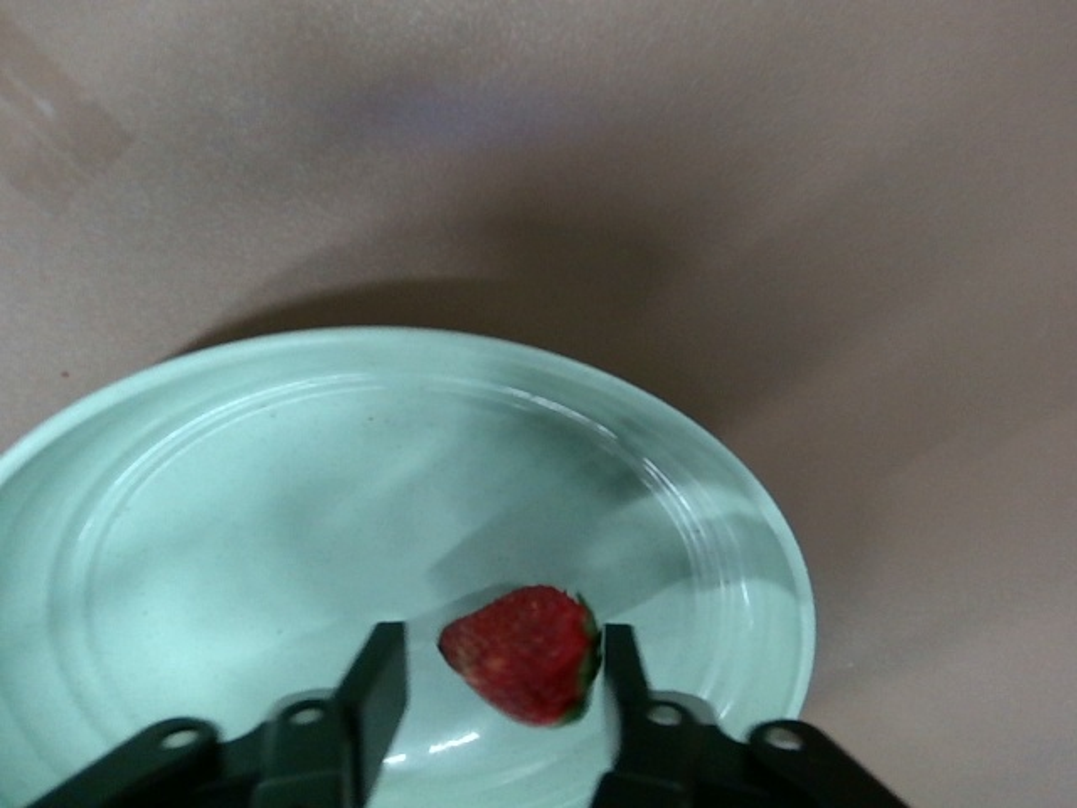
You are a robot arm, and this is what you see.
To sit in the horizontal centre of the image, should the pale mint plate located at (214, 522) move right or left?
right
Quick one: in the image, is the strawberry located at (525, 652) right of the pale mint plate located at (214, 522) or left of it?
right
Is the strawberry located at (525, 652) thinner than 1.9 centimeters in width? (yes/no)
no
